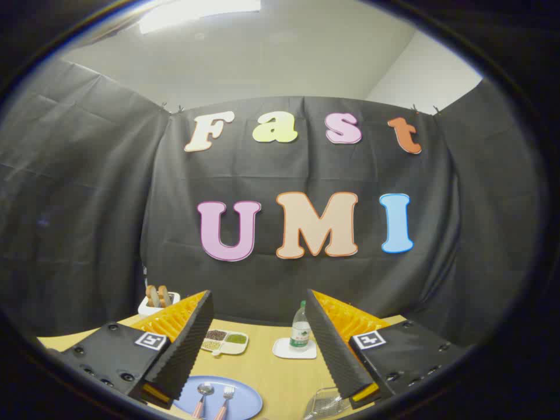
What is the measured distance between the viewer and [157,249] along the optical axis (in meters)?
0.829

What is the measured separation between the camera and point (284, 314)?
2.416 ft

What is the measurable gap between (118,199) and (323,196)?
1.047 metres

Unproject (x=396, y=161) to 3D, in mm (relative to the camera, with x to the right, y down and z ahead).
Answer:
(619, -297, 841)

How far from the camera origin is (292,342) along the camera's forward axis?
0.460 meters

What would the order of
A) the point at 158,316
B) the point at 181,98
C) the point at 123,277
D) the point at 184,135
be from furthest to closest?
the point at 181,98
the point at 184,135
the point at 123,277
the point at 158,316

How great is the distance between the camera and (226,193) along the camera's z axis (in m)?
0.888

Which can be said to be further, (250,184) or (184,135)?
(184,135)

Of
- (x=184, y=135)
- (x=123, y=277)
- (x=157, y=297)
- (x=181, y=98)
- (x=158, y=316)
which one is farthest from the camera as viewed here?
(x=181, y=98)

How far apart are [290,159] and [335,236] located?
0.466 metres

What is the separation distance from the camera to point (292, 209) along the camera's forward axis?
844 millimetres

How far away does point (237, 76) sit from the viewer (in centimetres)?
169.8

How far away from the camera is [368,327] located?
0.256 ft

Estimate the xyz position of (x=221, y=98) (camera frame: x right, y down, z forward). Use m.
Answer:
(-0.632, -1.481, 1.759)

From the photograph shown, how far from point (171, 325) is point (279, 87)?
2.477m

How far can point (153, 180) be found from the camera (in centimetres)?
91.4

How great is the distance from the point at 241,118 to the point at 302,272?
1.023 metres

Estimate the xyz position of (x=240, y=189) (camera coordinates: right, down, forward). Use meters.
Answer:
(-0.188, -0.110, 0.887)

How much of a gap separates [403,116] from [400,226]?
0.825 metres

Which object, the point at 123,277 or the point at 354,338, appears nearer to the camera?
the point at 354,338

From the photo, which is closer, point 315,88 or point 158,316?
point 158,316

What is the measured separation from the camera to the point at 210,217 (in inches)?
33.67

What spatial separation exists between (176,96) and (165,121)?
127.3 centimetres
